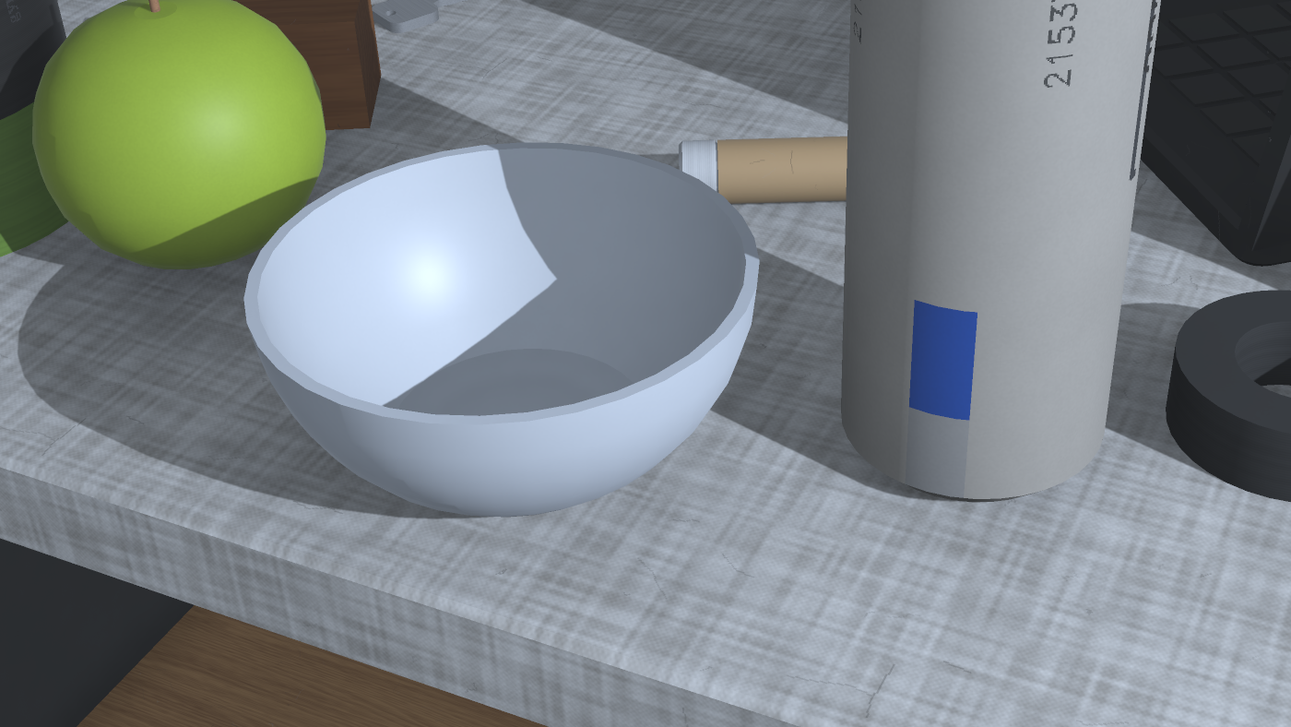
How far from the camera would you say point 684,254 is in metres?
0.452

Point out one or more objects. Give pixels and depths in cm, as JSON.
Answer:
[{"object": "bowl", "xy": [505, 321], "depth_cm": 47.1}]

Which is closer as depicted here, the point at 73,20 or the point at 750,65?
the point at 750,65

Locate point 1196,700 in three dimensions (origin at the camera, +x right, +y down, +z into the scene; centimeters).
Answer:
(11.1, 6.8, 36.9)

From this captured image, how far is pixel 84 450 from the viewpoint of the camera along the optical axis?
1.481ft

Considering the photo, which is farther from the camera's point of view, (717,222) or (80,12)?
(80,12)

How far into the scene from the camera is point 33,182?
52.5 cm

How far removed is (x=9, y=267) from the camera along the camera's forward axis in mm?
522

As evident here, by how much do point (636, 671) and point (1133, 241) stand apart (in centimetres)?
20.9

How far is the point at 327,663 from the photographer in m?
1.250

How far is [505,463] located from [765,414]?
0.094 meters

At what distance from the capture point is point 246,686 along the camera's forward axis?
48.66 inches

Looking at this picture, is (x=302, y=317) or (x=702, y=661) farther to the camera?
(x=302, y=317)

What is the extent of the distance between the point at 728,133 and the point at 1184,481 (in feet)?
0.655

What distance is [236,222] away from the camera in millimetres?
487

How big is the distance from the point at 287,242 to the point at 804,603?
5.83 inches

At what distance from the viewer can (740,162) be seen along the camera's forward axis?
521 millimetres

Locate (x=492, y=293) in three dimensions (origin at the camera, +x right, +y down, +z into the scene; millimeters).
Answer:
(-39, -18, 471)
